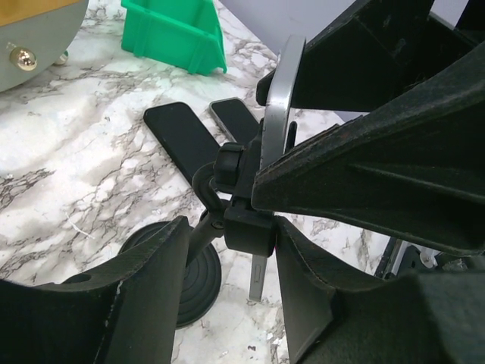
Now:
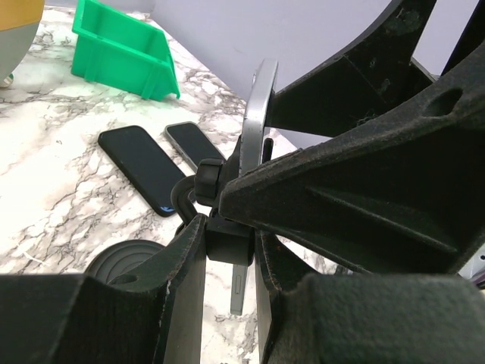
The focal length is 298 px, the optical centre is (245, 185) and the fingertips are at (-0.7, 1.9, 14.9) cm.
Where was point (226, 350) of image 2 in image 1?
[255, 334]
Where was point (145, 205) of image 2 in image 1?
[185, 184]
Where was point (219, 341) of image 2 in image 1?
[249, 324]
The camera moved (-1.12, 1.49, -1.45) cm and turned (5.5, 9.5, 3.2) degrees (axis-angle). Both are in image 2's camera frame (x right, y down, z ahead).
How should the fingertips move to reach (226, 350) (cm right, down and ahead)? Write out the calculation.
In image 1: (255, 334)
Lens distortion: small
Without the rotation = (255, 334) rotated by (-5.5, -9.5, -3.2) degrees = (214, 373)
Parallax in y = 373 − 350 = 23 px
Pixels from centre = 373 − 185 = 188 px
Depth = (focal length × move down − pixels from centre × move ahead) / parallax = (298 × 1.49 − 188 × (-1.45)) / 23 = (444.02 − (-272.6)) / 23 = 716.62 / 23 = 31.2 cm
Right of the camera = (x − centre x) × depth / focal length = (226 − 245) × 31.2 / 298 = -2.0 cm
Down from the camera = (y − centre y) × depth / focal length = (350 − 185) × 31.2 / 298 = 17.3 cm
Offset = (right, down, depth) − fingertips = (-2.0, 17.3, 31.2) − (-0.7, 1.9, 14.9) = (-1.3, 15.4, 16.3) cm
Between the fingers? no
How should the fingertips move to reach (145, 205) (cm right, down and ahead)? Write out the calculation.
In image 1: (185, 184)
Lens distortion: small
Without the rotation = (185, 184) rotated by (-5.5, -9.5, -3.2) degrees = (132, 218)
Parallax in x = 132 − 145 = -13 px
Pixels from centre = 132 − 245 = -113 px
Depth = (focal length × move right − pixels from centre × move ahead) / parallax = (298 × (-1.12) − (-113) × (-1.45)) / (-13) = (-333.76 − 163.85) / (-13) = -497.61 / (-13) = 38.3 cm
Right of the camera = (x − centre x) × depth / focal length = (145 − 245) × 38.3 / 298 = -12.9 cm
Down from the camera = (y − centre y) × depth / focal length = (205 − 185) × 38.3 / 298 = 2.6 cm
Offset = (right, down, depth) − fingertips = (-12.9, 2.6, 38.3) − (-0.7, 1.9, 14.9) = (-12.2, 0.7, 23.4) cm
Between the fingers? no
